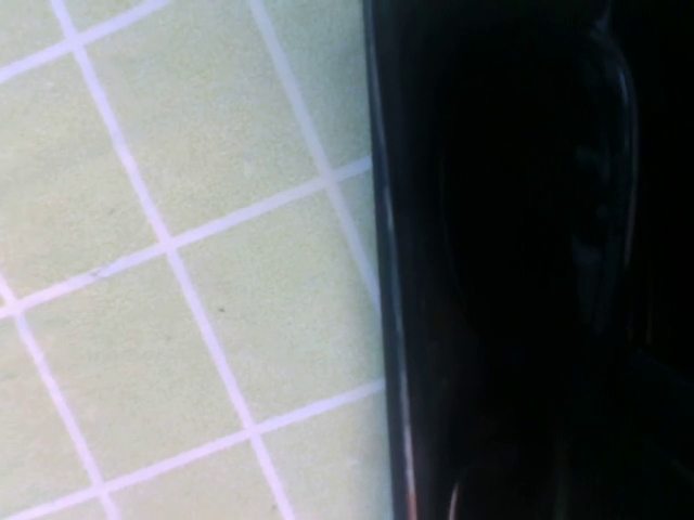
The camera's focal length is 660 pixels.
**how about point [365, 27], is it farther than 6 centimeters from the camera
Reply YES or NO.**
YES.

**Tell me the distance from the camera to point [20, 198].**
14.9 centimeters.

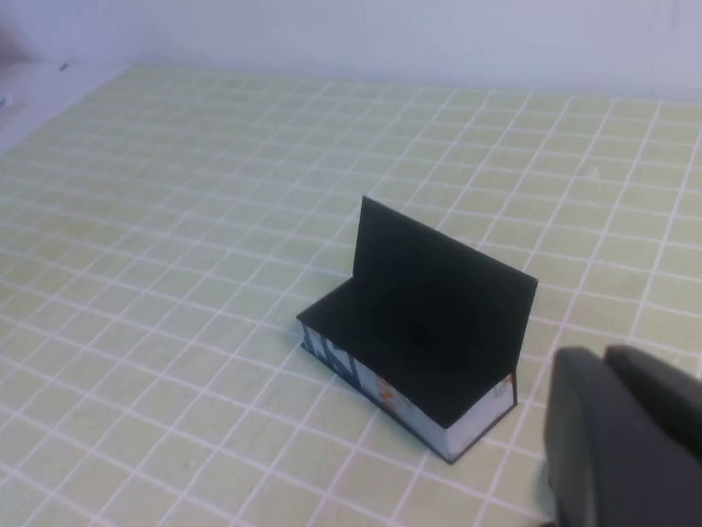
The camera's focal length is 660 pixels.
**how about the case located at [422, 331], is it farther than 20 centimeters from the camera
Reply YES or NO.**
YES.

**Tell me the distance from the camera to point [586, 232].**
58.5 centimeters.

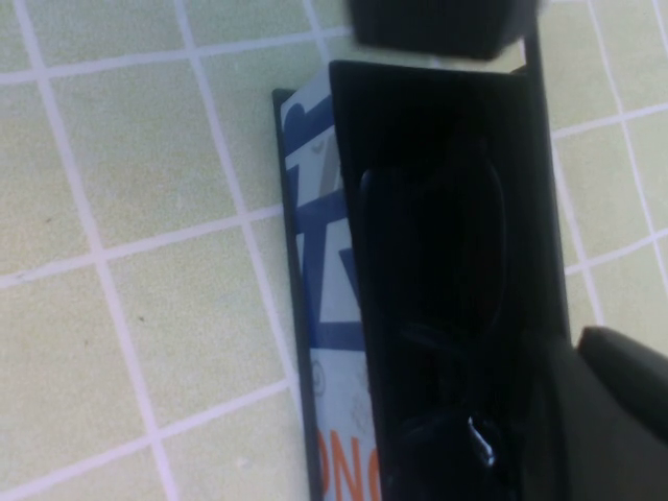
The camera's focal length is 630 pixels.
**how about the case located at [318, 271], is it farther than 33 centimeters from the camera
Reply YES or NO.**
NO.

**Tell me the distance from the camera to point [275, 474].**
17.3 centimeters.

